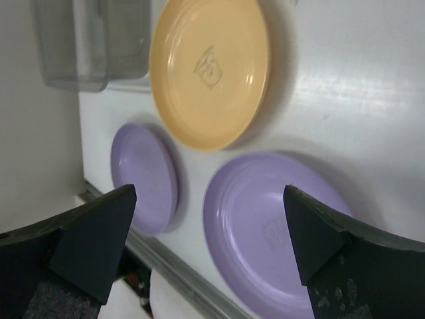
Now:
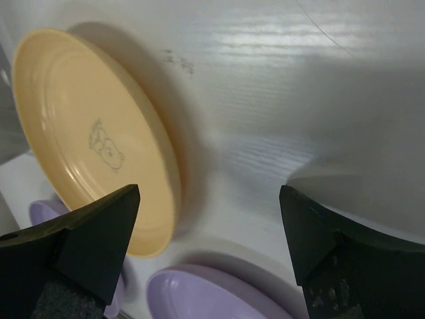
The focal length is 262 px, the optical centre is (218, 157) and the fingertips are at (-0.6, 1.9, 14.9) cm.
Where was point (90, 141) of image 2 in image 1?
[197, 65]
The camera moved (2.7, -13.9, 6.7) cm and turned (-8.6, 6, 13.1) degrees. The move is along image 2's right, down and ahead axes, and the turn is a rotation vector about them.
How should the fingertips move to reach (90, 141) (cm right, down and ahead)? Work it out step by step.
Match in image 1: (197, 65)
Lens distortion: small
Corrected for the turn = (197, 65) rotated by (8.6, -6, -13.1) degrees = (140, 27)
Parallax in y = 27 - 141 = -114 px
Pixels from centre = 27 - 157 = -130 px
Depth = (focal length * move down - pixels from centre * move ahead) / parallax = (262 * (-13.9) - (-130) * 6.7) / (-114) = (-3641.8 - (-871)) / (-114) = -2770.8 / (-114) = 24.3 cm
Right of the camera = (x - centre x) * depth / focal length = (90 - 218) * 24.3 / 262 = -11.9 cm
Down from the camera = (y - centre y) * depth / focal length = (141 - 157) * 24.3 / 262 = -1.5 cm
Offset = (right, down, depth) - fingertips = (-11.9, -1.5, 24.3) - (-0.6, 1.9, 14.9) = (-11.3, -3.4, 9.4) cm
Would the fingertips close on that exact spot? no
